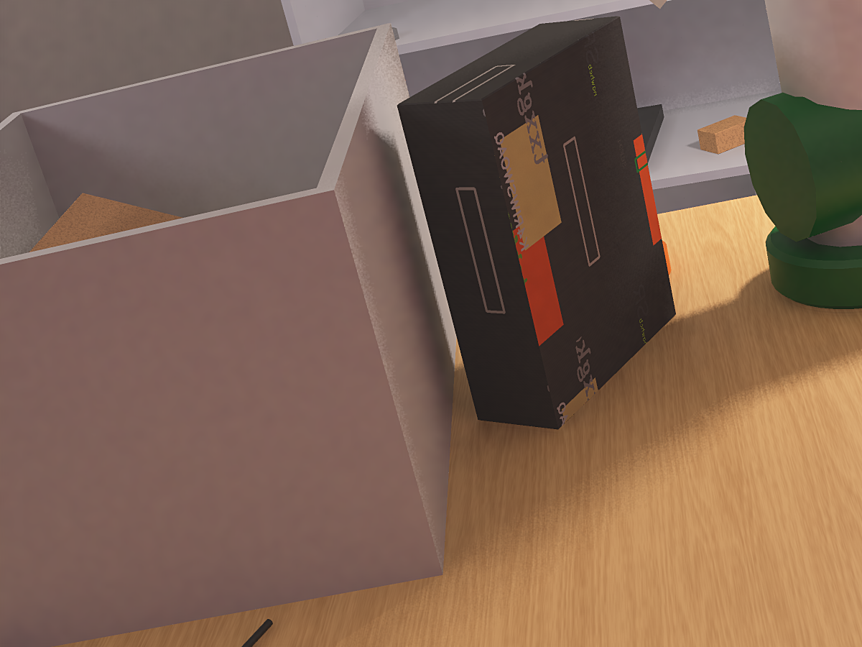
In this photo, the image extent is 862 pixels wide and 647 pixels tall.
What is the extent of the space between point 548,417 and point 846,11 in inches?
12.28

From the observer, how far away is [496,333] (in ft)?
2.76

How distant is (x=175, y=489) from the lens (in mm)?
717

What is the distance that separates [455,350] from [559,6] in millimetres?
851

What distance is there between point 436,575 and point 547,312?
0.18 metres

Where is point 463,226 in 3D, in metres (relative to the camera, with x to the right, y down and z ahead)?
(0.019, -0.057, 0.817)

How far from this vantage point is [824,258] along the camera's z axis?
899 millimetres

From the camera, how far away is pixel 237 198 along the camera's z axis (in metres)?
1.06

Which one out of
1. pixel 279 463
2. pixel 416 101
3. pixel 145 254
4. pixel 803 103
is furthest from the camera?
pixel 803 103

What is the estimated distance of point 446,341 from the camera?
0.95m

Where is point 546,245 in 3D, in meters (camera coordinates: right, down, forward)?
(0.069, -0.047, 0.825)

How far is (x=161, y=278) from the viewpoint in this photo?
67.0 cm

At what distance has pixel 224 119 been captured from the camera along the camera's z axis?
1.04 metres

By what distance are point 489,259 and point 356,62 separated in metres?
0.27

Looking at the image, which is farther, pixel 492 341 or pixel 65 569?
pixel 492 341

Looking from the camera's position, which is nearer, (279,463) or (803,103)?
(279,463)

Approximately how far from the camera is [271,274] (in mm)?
667

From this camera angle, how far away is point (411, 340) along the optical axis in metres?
0.80

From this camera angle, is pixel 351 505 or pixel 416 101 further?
pixel 416 101

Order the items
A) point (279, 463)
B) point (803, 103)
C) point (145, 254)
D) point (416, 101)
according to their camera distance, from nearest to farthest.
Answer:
1. point (145, 254)
2. point (279, 463)
3. point (416, 101)
4. point (803, 103)

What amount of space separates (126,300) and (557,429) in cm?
29.6

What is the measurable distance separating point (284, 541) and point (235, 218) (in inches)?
7.13

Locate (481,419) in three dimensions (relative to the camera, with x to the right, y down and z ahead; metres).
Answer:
(0.033, 0.062, 0.883)
